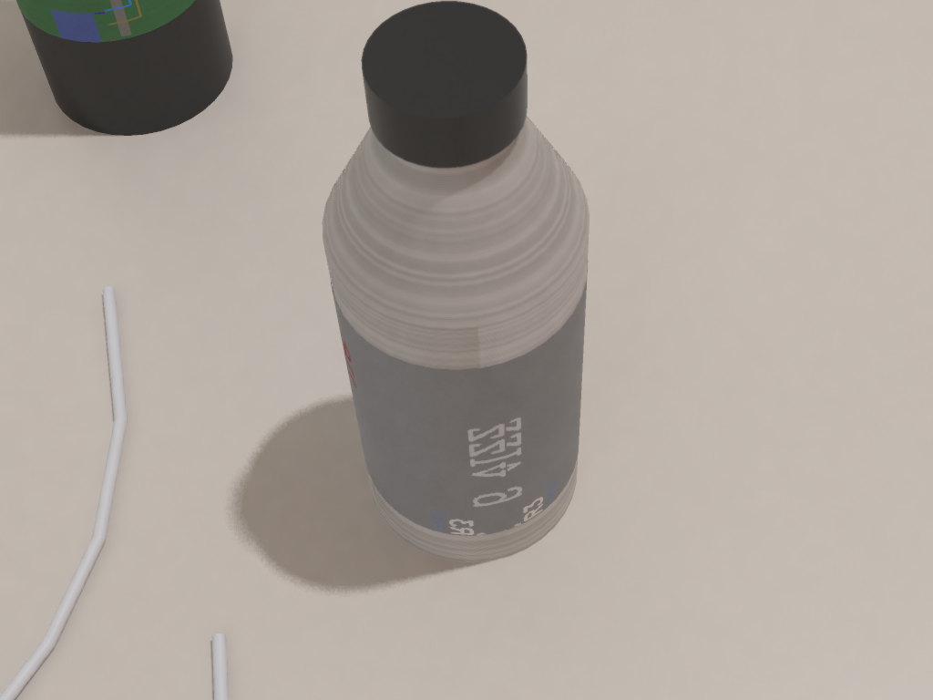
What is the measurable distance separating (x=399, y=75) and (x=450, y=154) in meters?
0.02

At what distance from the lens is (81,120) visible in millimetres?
454

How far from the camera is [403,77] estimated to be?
0.26 m

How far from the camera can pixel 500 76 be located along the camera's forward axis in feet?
0.83

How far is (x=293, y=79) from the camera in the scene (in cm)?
46.5

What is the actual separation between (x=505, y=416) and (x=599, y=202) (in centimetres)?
13.9

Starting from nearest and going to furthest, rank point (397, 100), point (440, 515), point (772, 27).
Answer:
point (397, 100)
point (440, 515)
point (772, 27)

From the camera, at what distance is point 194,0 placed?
16.90 inches

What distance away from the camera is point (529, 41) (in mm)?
471

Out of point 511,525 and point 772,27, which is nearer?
point 511,525

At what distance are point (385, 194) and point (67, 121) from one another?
0.22 m

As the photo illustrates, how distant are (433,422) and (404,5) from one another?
0.719 ft

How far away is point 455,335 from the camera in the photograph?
0.28m

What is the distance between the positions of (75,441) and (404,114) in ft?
0.59

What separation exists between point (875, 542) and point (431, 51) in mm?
184

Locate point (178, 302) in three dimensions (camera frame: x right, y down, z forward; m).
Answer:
(-0.084, -0.014, 0.415)

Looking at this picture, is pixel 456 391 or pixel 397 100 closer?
pixel 397 100

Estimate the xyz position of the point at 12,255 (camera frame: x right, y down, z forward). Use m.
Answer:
(-0.136, -0.028, 0.428)

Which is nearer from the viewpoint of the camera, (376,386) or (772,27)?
(376,386)

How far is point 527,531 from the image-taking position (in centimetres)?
35.8

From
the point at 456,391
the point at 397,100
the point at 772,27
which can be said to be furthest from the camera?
the point at 772,27

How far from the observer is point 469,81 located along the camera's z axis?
25.4cm

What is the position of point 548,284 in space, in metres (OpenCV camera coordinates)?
(0.016, -0.013, 0.282)
